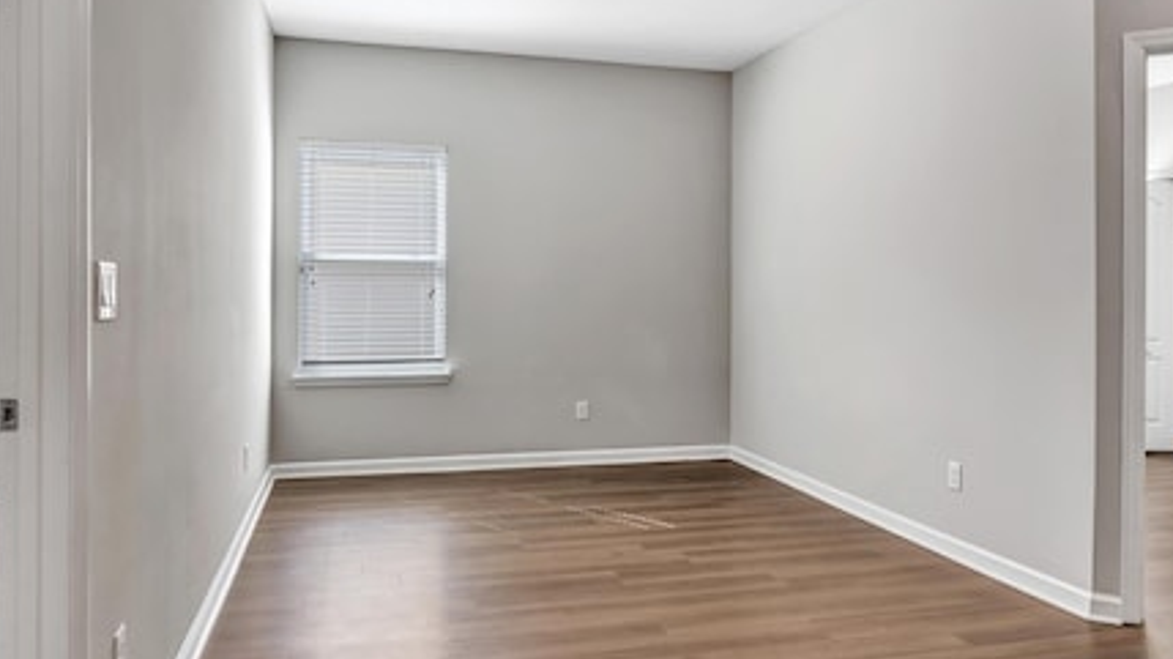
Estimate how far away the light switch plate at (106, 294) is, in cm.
179.1
